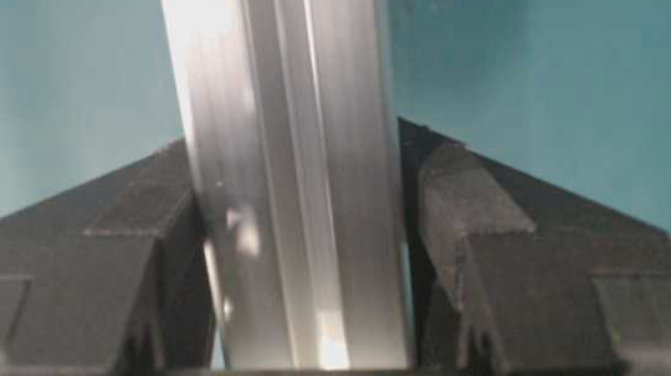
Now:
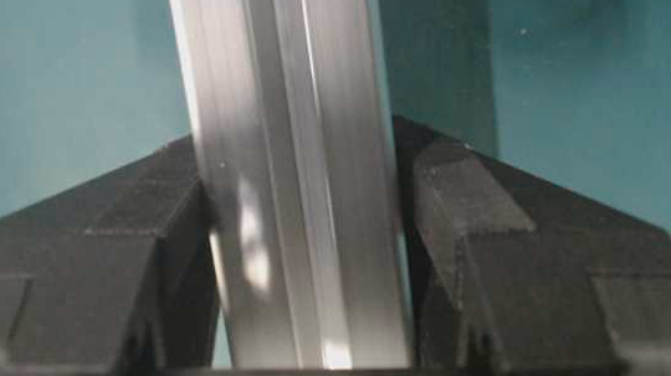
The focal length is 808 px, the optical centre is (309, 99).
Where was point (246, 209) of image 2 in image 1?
moved
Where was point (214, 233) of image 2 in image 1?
moved
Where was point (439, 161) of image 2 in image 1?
on the gripper
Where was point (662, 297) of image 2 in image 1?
on the gripper
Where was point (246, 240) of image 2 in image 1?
moved
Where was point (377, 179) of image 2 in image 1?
moved
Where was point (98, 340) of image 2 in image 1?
on the gripper
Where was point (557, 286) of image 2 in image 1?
on the gripper
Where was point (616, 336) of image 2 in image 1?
on the gripper
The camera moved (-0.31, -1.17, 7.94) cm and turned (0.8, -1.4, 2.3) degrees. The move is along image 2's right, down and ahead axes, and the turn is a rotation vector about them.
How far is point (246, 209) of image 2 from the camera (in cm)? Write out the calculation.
Match in image 1: it moved, so can't triangulate
Depth ≈ 12.1 cm
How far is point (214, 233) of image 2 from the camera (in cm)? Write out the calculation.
Match in image 1: it moved, so can't triangulate
Depth ≈ 12.1 cm
